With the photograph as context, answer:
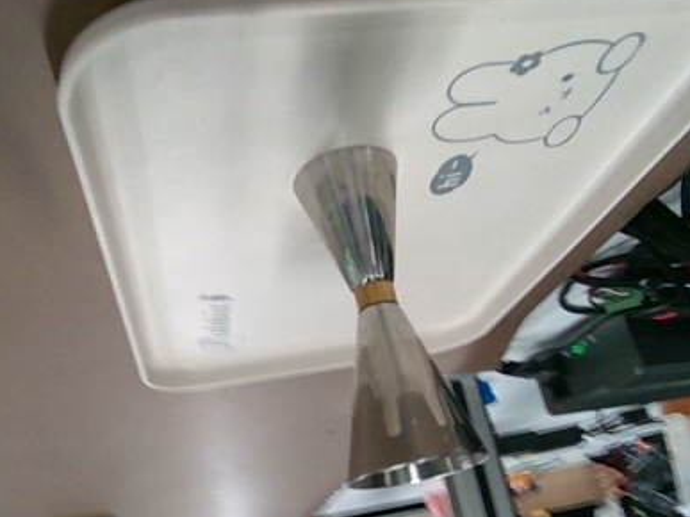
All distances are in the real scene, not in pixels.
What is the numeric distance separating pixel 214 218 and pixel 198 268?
43 millimetres

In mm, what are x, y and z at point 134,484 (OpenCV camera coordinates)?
(-240, 257, 755)

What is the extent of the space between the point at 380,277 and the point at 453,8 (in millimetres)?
91

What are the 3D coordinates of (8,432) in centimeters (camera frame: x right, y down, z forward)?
(-24.8, 12.8, 48.4)

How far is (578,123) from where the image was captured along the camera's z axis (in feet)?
0.897

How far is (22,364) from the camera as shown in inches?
14.74

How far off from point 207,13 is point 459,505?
1.527 feet

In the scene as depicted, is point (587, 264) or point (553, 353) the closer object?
point (587, 264)

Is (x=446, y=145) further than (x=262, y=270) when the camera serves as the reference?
No

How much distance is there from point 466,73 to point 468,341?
26.4 cm

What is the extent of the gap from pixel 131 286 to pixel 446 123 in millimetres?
156

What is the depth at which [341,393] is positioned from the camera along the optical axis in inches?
22.52

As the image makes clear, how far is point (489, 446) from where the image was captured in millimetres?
562

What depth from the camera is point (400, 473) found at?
0.211 meters

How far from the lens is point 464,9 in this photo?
20.6 cm

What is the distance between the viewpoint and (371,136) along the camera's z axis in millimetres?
250

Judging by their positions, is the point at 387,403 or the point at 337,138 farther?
the point at 337,138

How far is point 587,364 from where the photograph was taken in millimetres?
556

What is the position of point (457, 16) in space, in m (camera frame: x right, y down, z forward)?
(0.032, -0.069, 0.208)

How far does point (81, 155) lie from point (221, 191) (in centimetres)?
6.3

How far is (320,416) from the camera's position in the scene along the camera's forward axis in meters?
0.631

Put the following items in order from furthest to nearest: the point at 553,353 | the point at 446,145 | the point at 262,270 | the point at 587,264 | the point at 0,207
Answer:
1. the point at 553,353
2. the point at 587,264
3. the point at 262,270
4. the point at 446,145
5. the point at 0,207

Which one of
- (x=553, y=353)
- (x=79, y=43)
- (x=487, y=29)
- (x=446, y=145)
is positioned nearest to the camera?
(x=79, y=43)
